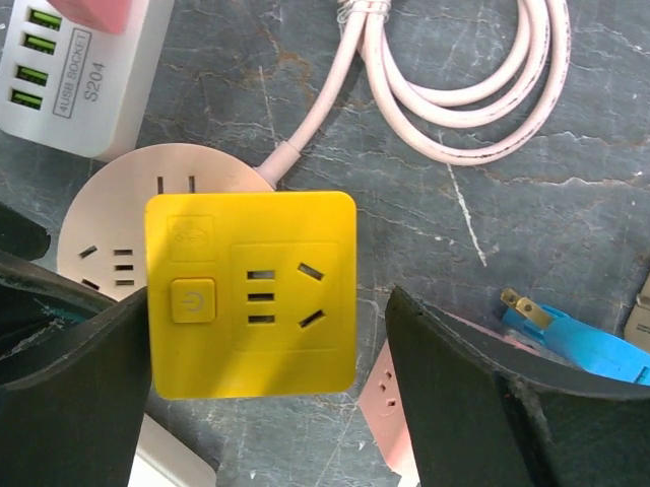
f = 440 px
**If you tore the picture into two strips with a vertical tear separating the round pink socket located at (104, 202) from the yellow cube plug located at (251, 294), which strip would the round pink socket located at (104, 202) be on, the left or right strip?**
Left.

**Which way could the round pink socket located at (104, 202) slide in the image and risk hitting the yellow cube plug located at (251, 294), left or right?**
Right.

